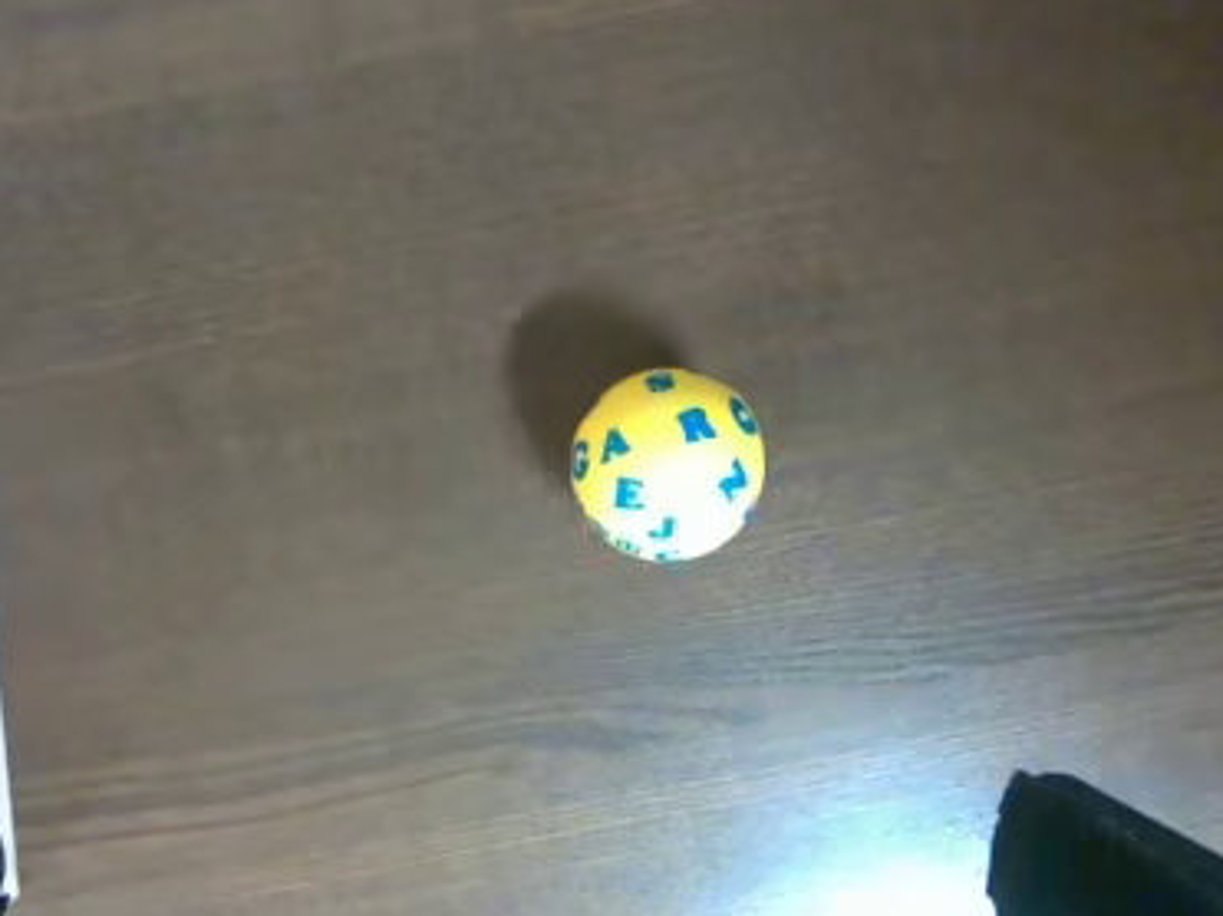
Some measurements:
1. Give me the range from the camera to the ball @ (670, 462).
344 mm
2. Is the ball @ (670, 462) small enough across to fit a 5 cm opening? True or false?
false
